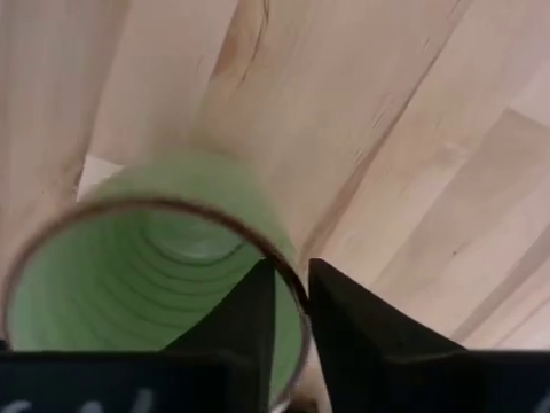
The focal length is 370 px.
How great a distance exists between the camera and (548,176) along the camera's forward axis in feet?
0.673

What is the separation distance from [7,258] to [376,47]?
236 mm

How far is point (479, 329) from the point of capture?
26.4 centimetres

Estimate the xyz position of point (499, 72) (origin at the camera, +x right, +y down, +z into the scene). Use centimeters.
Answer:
(10.4, -6.2, 17.6)

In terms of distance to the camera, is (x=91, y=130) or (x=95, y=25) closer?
(x=95, y=25)

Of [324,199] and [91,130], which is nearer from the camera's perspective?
[91,130]

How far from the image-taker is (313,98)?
178 mm

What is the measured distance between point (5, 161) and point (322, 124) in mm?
164

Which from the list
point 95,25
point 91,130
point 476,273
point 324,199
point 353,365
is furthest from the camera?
point 476,273

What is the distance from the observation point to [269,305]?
0.080 metres

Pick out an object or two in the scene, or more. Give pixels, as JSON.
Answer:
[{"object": "green mug", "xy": [160, 286]}]

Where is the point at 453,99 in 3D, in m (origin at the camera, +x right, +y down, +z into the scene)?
(0.086, -0.052, 0.181)

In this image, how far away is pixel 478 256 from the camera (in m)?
0.231

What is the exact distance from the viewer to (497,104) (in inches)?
7.25

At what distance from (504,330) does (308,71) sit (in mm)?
230

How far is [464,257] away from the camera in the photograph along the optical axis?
231 millimetres

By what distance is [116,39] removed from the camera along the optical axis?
0.526 ft

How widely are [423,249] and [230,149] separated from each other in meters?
0.130
